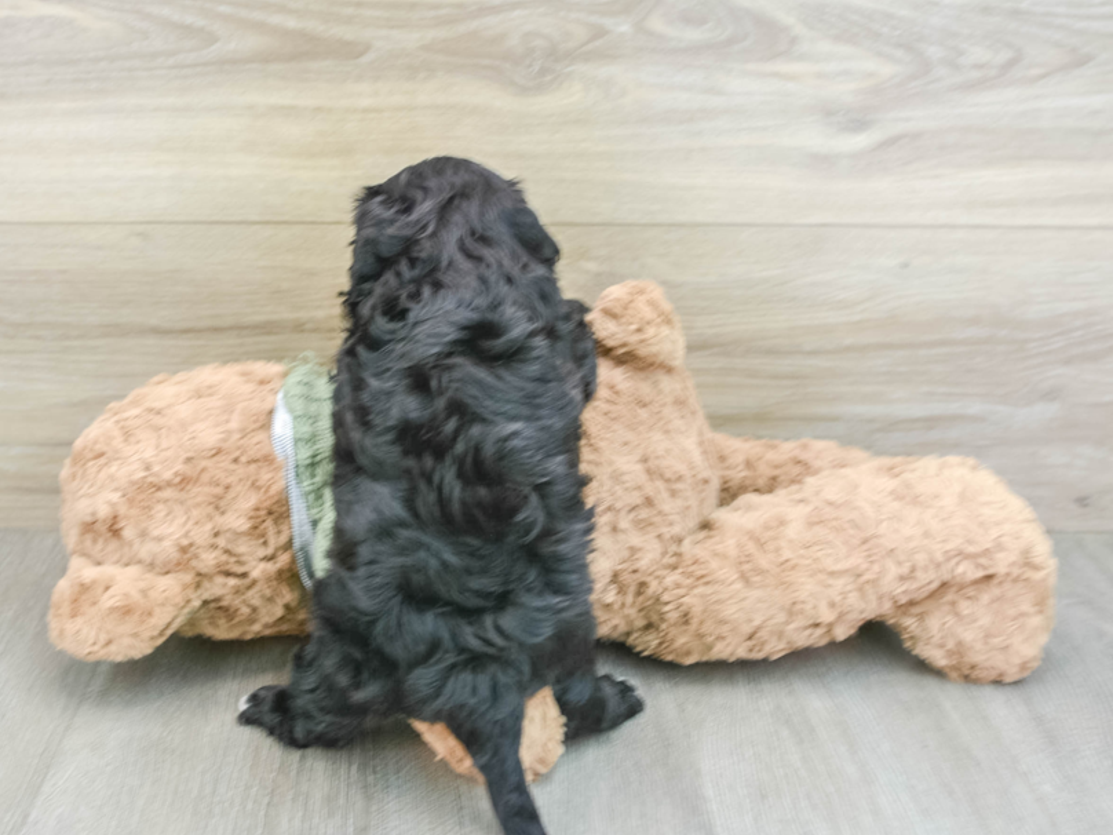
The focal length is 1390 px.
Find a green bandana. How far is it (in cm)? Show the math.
Location: (307, 463)
Endpoints: (302, 358), (310, 587)
Apparent size = sqrt((310 - 302)**2 + (587 - 358)**2) = 229 px
Actual size ~ 10.2 cm
Depth = focal length * actual size / apparent size = 1390 * 10.2 / 229 = 61.9 cm
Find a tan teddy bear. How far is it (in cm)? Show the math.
Location: (649, 503)
Endpoints: (64, 510), (1048, 551)
Apparent size = sqrt((1048 - 64)**2 + (551 - 510)**2) = 985 px
Actual size ~ 46.1 cm
Depth = focal length * actual size / apparent size = 1390 * 46.1 / 985 = 65.1 cm
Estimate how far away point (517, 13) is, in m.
0.683
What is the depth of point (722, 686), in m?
0.671
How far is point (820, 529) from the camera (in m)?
0.654
